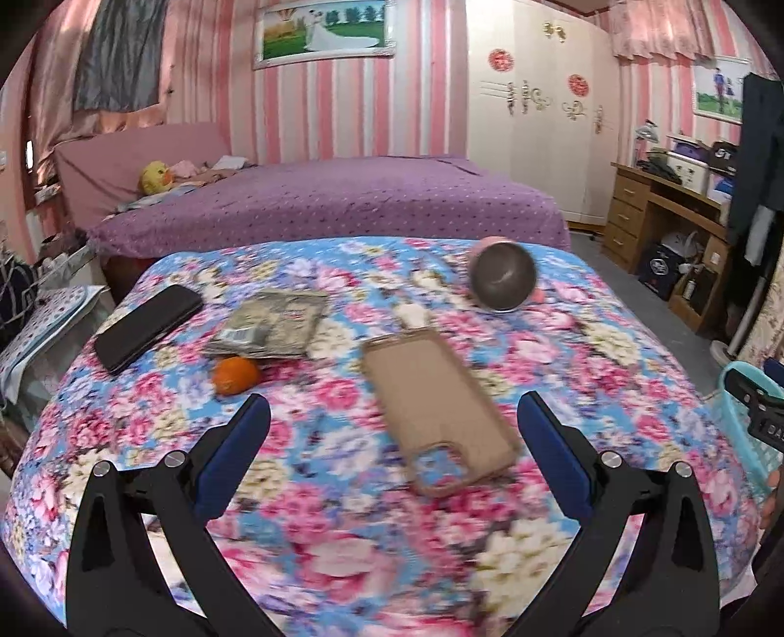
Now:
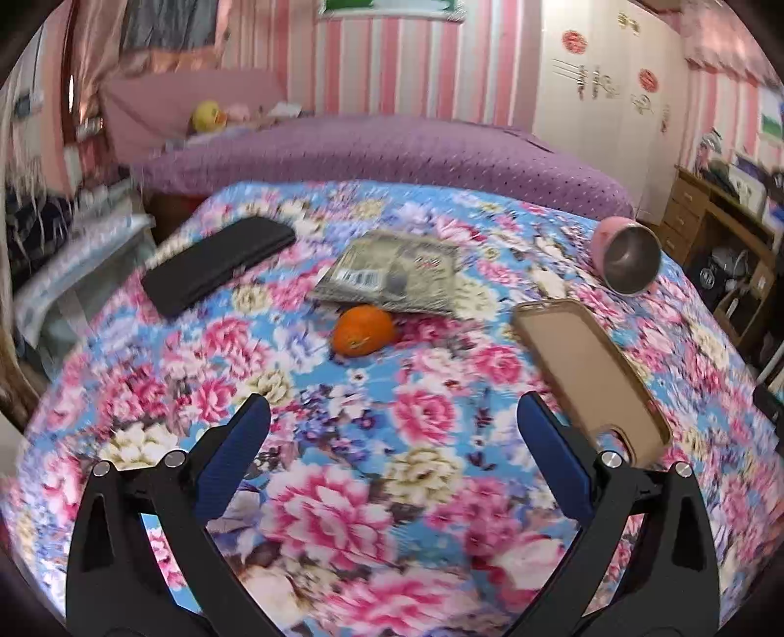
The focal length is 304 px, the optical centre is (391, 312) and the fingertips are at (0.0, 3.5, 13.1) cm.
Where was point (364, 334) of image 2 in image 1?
[230, 378]
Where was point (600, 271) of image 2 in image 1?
[474, 293]
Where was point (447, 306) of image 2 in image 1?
[298, 350]
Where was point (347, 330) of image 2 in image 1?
[220, 376]
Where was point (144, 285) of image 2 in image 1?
[95, 349]
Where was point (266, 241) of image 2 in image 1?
[180, 308]
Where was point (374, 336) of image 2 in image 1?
[237, 379]
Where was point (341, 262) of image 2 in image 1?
[227, 323]
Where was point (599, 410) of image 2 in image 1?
[432, 428]
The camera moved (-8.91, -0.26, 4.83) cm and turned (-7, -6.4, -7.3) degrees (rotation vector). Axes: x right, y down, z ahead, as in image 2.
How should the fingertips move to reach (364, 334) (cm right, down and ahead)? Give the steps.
Match in image 1: (230, 378)
Lens distortion: too large to triangulate
Estimated depth ≈ 18.0 cm
Right of the camera = (x − centre x) × depth / focal length = (364 − 391) × 18.0 / 304 = -1.6 cm
Down from the camera = (y − centre y) × depth / focal length = (334 − 312) × 18.0 / 304 = 1.3 cm
Offset = (right, down, depth) − fingertips = (-1.6, 1.3, 18.0) − (0.0, 3.5, 13.1) = (-1.6, -2.2, 4.9) cm
Between the fingers? no
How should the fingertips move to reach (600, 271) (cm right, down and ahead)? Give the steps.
Match in image 1: (474, 293)
Lens distortion: too large to triangulate
Estimated depth ≈ 25.1 cm
Right of the camera ≈ 21.1 cm
Down from the camera ≈ -4.1 cm
Offset = (right, down, depth) − fingertips = (21.1, -4.1, 25.1) − (0.0, 3.5, 13.1) = (21.1, -7.6, 12.0) cm
Between the fingers? no
